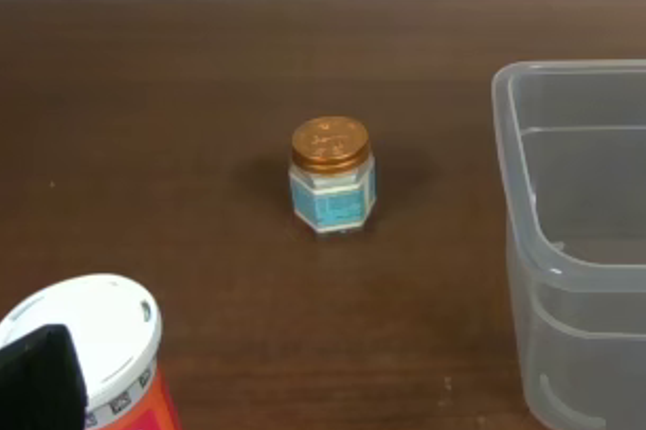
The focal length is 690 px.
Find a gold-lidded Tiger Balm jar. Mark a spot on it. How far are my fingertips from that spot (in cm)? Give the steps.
Where the fingertips would meet: at (413, 359), depth: about 9.5 cm
Gold-lidded Tiger Balm jar: at (331, 170), depth: about 33.9 cm
Ahead = object depth - fingertip depth = 33.9 - 9.5 = 24.4 cm
Right of the fingertips: about -4.3 cm
Down from the fingertips: about -0.7 cm
Distance = sqrt(ahead^2 + right^2 + down^2) = sqrt(24.4^2 + (-4.3)^2 + (-0.7)^2) = 24.8 cm
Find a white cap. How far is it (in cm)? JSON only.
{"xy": [102, 303], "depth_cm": 16.3}
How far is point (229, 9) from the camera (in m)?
0.596
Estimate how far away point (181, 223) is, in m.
0.367
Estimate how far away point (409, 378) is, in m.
0.286
